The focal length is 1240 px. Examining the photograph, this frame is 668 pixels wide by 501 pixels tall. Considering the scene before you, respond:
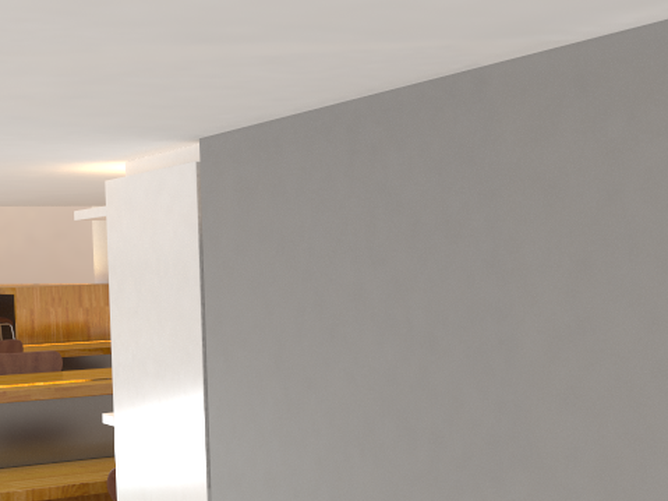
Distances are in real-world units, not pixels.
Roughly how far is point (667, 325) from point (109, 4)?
45 centimetres

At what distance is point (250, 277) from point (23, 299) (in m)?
6.94

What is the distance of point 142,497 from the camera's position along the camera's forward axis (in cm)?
182

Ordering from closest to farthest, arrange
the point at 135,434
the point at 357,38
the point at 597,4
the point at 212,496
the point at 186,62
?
the point at 597,4 < the point at 357,38 < the point at 186,62 < the point at 212,496 < the point at 135,434

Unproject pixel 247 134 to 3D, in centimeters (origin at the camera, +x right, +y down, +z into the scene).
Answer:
(-10, -14, 149)

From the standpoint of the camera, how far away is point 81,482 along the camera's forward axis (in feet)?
14.8

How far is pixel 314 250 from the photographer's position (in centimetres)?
135

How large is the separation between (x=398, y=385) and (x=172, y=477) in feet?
2.01

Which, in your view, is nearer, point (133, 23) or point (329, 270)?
point (133, 23)

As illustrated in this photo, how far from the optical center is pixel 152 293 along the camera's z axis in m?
1.76

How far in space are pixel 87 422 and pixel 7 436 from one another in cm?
34

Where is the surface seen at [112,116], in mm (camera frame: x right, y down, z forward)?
(-241, -145, 1350)

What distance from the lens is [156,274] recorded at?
1.75 meters

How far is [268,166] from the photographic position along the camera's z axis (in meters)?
1.44

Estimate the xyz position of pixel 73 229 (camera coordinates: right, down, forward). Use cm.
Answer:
(-256, -20, 1210)

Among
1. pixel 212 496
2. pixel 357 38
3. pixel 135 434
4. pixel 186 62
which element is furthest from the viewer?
pixel 135 434

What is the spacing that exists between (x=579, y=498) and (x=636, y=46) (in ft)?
1.16

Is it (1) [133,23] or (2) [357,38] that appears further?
(2) [357,38]

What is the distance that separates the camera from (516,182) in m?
1.05

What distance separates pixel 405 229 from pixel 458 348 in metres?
0.14

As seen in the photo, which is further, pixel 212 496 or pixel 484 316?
pixel 212 496

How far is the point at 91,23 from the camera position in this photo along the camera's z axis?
84 cm

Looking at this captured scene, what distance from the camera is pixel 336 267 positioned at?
4.30 feet
